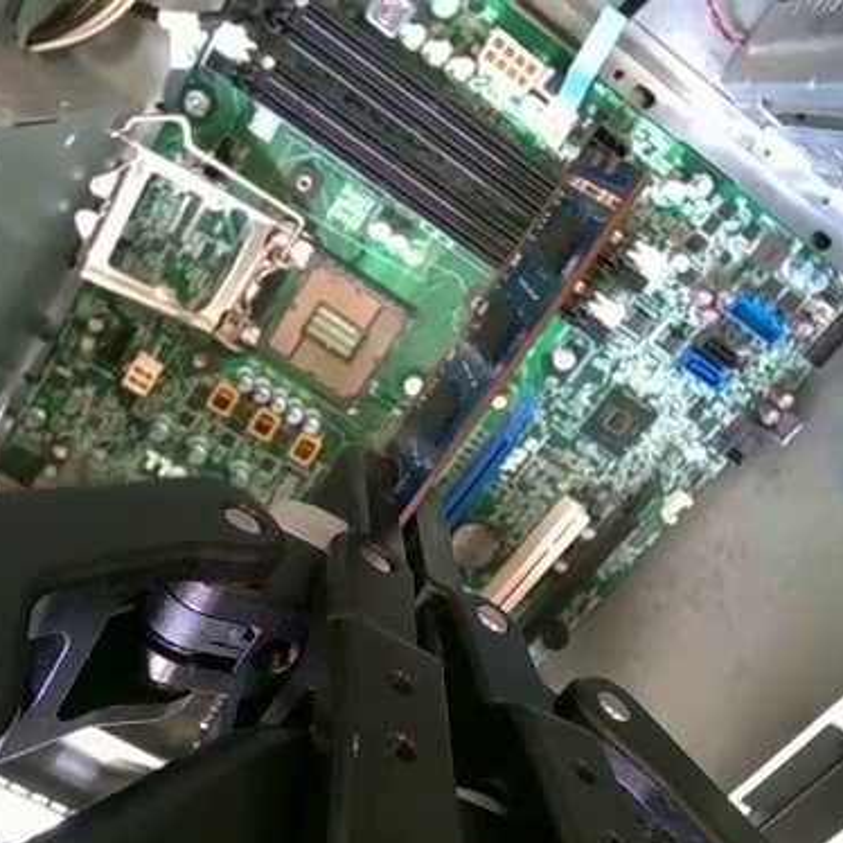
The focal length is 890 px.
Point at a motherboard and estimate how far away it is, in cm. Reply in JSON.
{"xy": [312, 237], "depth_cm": 31.4}
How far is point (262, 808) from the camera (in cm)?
7.7
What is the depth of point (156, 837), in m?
0.07
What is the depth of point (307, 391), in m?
0.34
